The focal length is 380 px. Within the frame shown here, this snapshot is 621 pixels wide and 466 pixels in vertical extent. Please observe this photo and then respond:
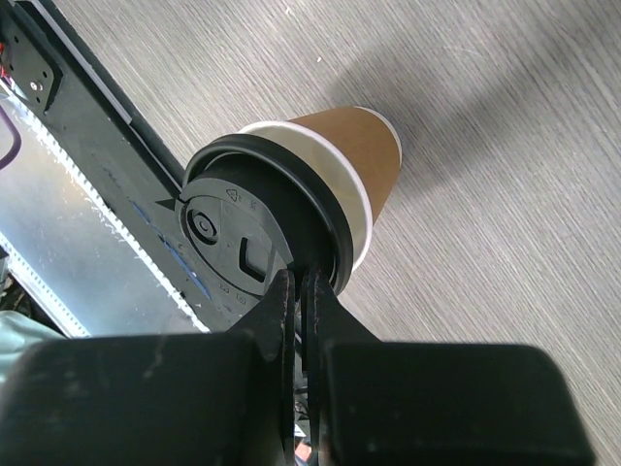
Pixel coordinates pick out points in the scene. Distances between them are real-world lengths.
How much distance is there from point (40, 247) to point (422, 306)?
2.001ft

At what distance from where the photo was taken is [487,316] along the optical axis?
0.881ft

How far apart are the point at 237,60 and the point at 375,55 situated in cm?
10.3

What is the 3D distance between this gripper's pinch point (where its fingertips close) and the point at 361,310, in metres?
0.190

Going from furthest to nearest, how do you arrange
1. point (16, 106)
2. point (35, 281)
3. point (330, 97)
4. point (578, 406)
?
point (35, 281) → point (16, 106) → point (578, 406) → point (330, 97)

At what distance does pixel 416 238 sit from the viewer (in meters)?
0.266

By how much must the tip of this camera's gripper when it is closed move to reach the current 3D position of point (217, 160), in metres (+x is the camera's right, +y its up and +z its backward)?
(-0.036, 0.047, -0.006)

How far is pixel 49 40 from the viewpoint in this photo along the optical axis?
354 millimetres

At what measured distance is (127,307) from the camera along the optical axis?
551 millimetres

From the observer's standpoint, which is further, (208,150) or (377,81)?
(377,81)

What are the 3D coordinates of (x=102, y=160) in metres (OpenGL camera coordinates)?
(-0.224, 0.077, -0.403)

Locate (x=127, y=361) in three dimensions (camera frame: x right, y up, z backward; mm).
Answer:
(-16, -11, -33)

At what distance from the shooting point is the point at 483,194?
229 millimetres

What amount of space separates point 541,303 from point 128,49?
367 millimetres

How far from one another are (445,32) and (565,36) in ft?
0.179

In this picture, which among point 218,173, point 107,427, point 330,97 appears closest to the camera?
point 107,427

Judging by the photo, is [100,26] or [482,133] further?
[100,26]

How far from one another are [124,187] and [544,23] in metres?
0.391

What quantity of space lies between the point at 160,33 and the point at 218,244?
21.2 cm

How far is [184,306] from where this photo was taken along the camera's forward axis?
46.7cm

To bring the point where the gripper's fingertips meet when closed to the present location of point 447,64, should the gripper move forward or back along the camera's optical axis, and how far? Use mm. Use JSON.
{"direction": "forward", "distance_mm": 55}

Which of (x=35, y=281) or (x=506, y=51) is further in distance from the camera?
(x=35, y=281)

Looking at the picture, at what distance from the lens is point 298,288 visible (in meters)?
0.129

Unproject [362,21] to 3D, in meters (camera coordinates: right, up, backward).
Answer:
(0.029, 0.120, -0.215)

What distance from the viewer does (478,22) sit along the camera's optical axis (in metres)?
0.189

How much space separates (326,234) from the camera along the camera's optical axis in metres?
0.145

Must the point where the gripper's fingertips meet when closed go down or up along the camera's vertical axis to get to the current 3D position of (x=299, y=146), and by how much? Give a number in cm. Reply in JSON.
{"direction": "up", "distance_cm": 5.4}
